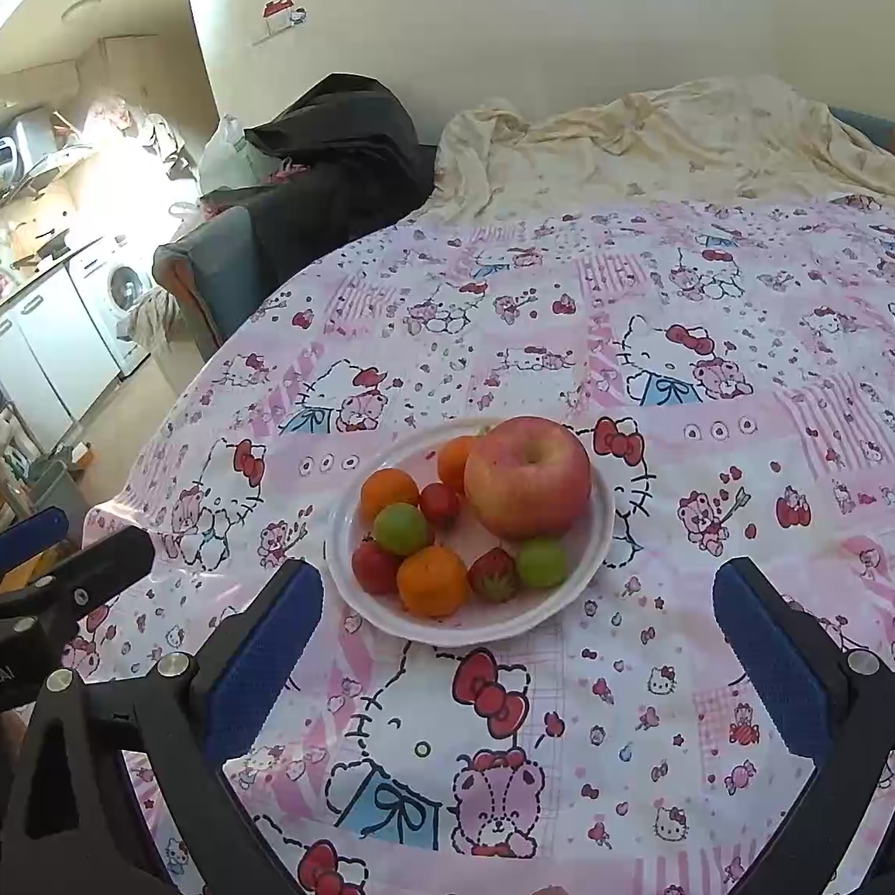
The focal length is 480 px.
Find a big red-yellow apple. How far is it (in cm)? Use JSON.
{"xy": [527, 476], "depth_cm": 28.2}
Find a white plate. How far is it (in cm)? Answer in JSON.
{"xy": [603, 532], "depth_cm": 29.5}
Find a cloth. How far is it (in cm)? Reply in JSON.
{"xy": [769, 455], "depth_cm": 30.9}
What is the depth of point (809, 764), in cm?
15.0
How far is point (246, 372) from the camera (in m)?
0.490
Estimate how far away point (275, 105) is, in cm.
126.4
